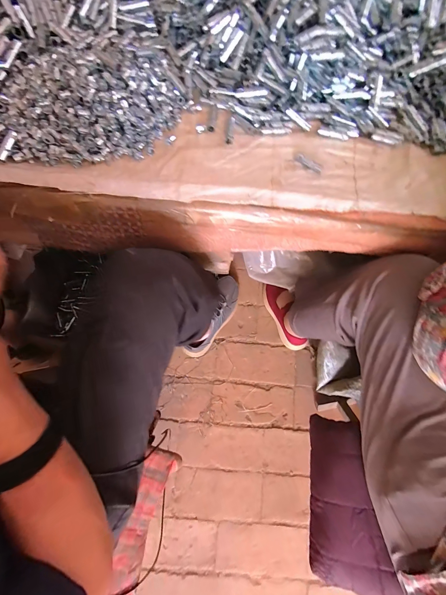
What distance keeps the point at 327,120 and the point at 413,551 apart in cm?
55.0

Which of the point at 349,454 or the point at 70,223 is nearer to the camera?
the point at 70,223

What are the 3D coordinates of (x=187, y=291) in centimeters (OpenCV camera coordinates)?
(-4.4, -0.7, 31.5)

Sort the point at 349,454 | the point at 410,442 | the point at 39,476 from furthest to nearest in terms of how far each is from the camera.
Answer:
the point at 349,454 > the point at 410,442 > the point at 39,476

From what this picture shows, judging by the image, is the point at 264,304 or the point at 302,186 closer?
the point at 302,186

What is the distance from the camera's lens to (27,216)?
1.164ft

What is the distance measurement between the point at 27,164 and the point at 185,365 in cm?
60.0

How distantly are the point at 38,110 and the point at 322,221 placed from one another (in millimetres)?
393

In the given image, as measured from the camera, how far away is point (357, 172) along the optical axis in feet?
1.154

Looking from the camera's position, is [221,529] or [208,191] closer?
[208,191]

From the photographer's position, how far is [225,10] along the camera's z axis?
34.6 centimetres

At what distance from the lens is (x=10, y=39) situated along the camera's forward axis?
334mm

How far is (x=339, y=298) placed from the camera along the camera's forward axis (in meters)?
0.423

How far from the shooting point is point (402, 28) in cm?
36.4

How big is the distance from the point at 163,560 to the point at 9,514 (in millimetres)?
698

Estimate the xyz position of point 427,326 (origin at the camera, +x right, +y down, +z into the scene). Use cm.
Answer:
(21.9, 3.0, 26.9)

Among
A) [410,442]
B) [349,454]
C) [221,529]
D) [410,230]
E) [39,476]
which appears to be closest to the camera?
[39,476]

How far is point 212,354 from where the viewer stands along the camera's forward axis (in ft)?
2.563

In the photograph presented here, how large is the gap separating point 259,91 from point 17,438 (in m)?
0.473

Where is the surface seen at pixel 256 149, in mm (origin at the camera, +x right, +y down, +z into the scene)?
(47, -211, 353)

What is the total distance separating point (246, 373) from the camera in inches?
30.28

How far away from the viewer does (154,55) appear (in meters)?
0.342

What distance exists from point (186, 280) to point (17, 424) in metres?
0.202
